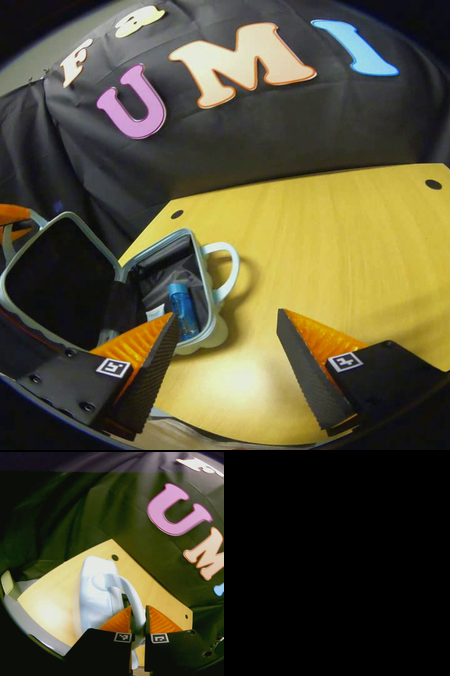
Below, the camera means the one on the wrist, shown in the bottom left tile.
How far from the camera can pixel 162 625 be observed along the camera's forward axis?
0.072 meters

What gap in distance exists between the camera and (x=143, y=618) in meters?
0.094

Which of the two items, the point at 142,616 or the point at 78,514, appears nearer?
the point at 142,616

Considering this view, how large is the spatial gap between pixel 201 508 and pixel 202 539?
205mm

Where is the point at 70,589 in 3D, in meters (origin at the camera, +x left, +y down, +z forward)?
(0.192, 0.124, 0.404)

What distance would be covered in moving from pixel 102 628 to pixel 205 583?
74.5 cm

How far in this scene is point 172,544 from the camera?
1.560 feet

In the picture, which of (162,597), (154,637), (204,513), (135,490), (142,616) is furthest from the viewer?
(162,597)

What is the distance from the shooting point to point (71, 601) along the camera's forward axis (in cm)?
37.4

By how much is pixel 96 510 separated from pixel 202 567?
87.0cm

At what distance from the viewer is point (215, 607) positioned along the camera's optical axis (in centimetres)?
45.9

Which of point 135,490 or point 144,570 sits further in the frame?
point 144,570

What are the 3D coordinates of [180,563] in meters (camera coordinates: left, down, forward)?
(-0.411, -0.005, 0.502)

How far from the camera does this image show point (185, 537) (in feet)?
1.343

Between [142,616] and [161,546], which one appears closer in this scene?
[142,616]

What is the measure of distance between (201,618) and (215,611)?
19.1 centimetres

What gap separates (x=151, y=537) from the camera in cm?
53.5

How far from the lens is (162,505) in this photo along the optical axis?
0.399 m

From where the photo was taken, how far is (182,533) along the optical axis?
40.9 cm

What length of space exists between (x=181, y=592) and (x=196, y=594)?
13.1cm

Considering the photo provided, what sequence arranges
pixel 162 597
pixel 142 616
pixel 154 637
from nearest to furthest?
pixel 154 637 → pixel 142 616 → pixel 162 597

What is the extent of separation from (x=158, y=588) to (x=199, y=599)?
40.2 cm

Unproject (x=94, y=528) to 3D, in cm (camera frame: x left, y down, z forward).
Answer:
(15.6, -31.4, 74.3)
